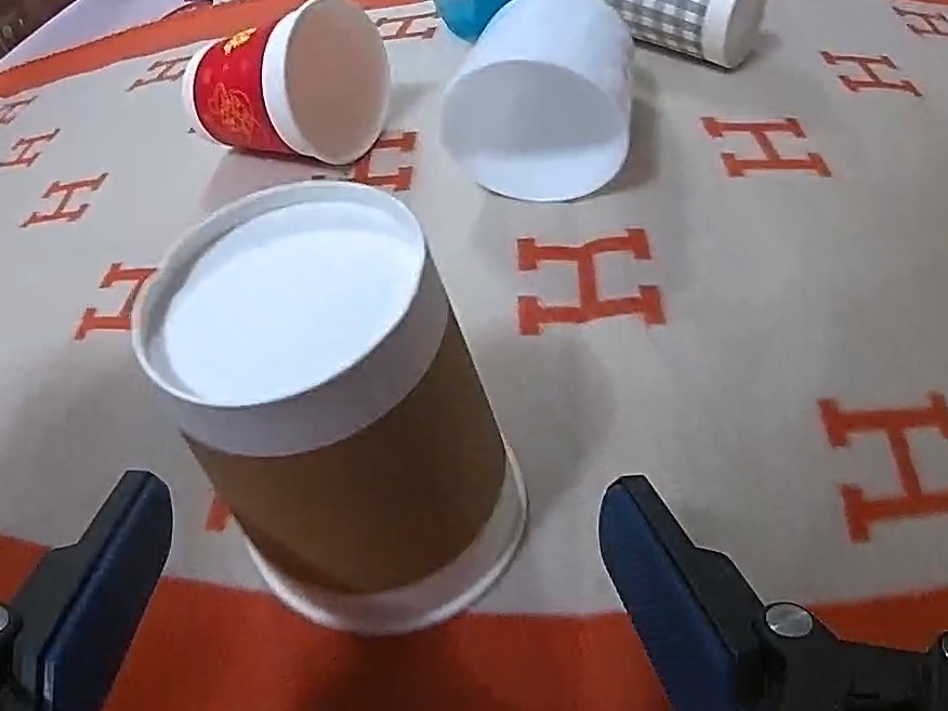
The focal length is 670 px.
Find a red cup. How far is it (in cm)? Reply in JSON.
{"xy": [303, 83], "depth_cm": 25.8}
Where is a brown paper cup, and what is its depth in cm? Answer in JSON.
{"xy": [298, 338], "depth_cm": 10.6}
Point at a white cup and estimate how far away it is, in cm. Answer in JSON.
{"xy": [538, 103], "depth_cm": 21.7}
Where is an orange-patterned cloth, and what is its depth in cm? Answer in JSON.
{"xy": [886, 299], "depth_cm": 17.4}
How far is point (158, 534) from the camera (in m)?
0.108
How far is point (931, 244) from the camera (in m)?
0.183
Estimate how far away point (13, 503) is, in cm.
20.1
